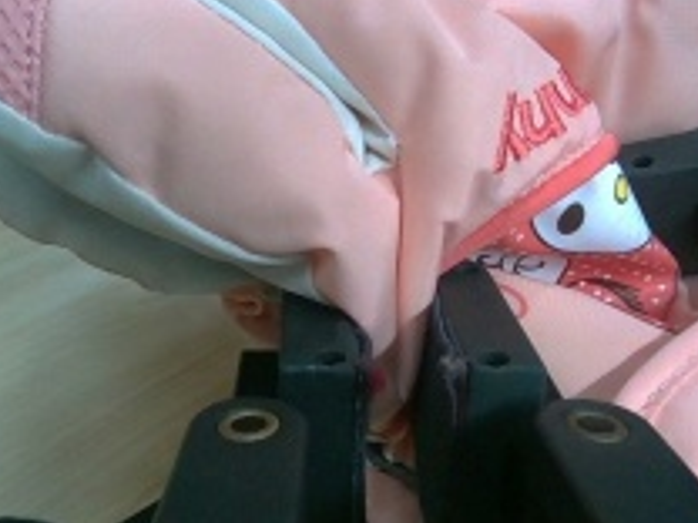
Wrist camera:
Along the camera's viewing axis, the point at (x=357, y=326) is 89 millimetres out.
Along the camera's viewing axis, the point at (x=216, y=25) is 76 millimetres out.
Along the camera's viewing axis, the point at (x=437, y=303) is 91 millimetres out.
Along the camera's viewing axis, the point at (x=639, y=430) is 71 millimetres out.
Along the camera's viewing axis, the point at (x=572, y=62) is 98 millimetres out.
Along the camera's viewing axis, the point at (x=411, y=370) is 94 millimetres out.
